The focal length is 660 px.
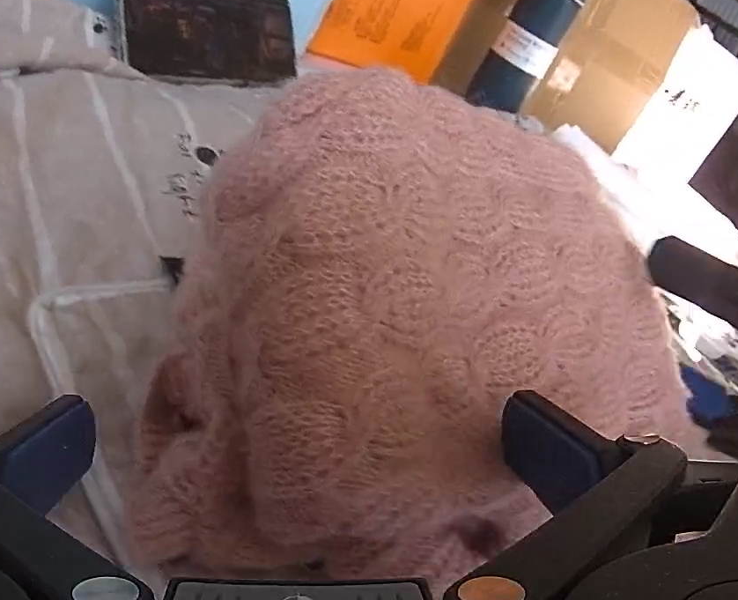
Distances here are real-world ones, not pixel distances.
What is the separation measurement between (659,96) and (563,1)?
389mm

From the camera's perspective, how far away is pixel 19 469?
0.097 meters

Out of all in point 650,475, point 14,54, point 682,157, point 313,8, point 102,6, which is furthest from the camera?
point 682,157

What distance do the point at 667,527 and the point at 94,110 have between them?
10.90 inches

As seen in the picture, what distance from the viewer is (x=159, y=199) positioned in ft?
0.823

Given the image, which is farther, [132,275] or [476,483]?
[132,275]

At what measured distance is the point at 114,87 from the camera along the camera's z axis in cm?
29.6

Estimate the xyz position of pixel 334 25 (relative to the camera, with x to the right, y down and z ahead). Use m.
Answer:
(-0.030, -0.259, 0.588)

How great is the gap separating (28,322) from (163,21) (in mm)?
263

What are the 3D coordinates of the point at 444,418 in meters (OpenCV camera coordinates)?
(0.016, 0.024, 0.134)

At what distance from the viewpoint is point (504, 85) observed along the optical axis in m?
0.671

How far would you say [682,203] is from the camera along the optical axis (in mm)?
899

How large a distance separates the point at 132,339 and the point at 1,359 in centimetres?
4.3

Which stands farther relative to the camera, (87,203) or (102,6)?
(102,6)

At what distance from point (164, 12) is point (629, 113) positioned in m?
0.752

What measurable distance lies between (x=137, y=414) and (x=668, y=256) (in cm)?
16.1

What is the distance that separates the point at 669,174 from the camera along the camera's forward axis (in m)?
1.039

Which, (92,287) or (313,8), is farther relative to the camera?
(313,8)

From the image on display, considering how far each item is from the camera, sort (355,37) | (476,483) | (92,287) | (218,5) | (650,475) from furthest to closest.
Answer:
(355,37)
(218,5)
(92,287)
(476,483)
(650,475)

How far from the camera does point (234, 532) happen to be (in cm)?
13.6

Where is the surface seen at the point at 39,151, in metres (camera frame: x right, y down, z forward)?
(-0.128, -0.057, 0.229)

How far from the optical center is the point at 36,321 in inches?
6.77

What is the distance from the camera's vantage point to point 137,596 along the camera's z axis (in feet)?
0.201
